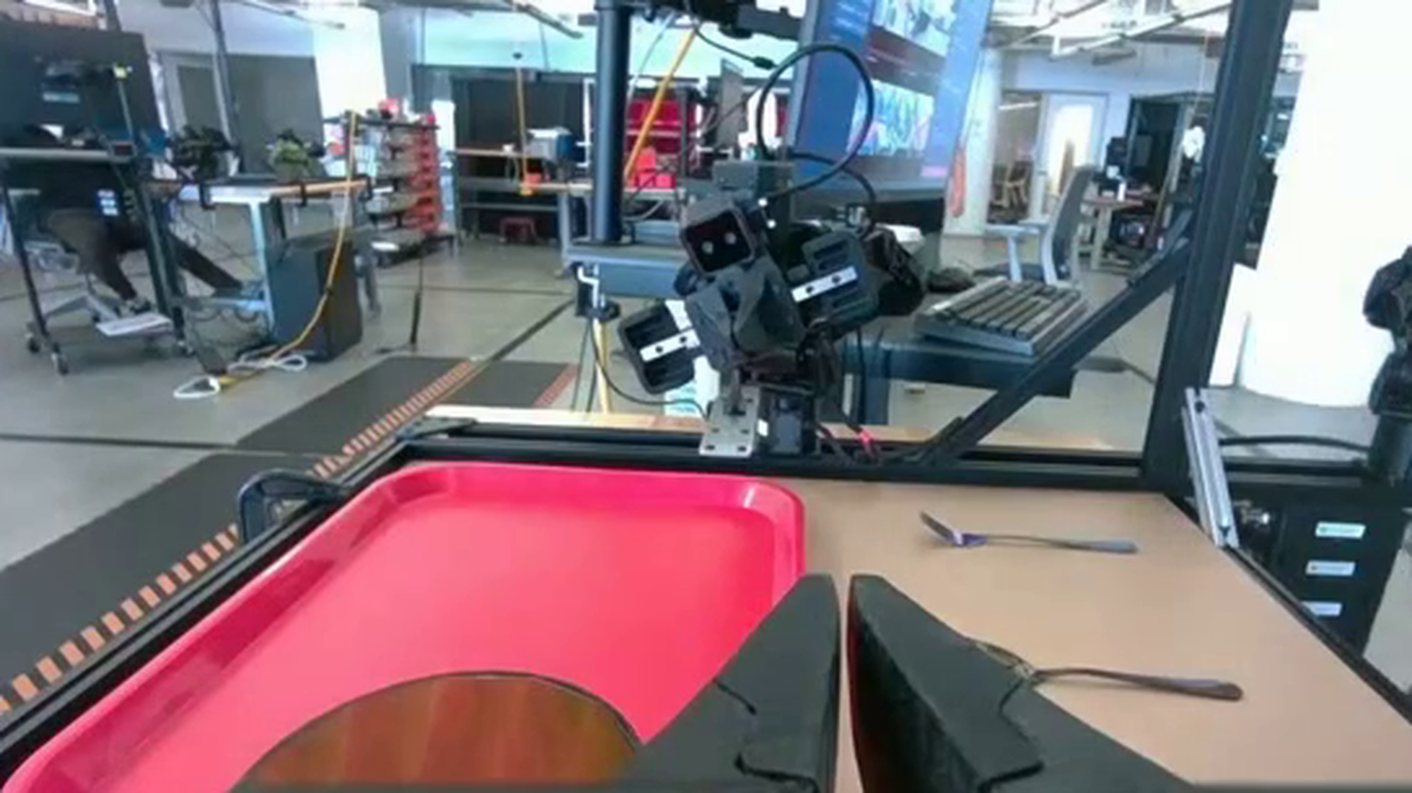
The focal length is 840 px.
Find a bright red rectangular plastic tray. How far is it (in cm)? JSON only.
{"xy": [594, 576], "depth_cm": 61.9}
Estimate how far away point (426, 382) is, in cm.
414.7
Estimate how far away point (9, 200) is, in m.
4.032
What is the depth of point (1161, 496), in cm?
86.3
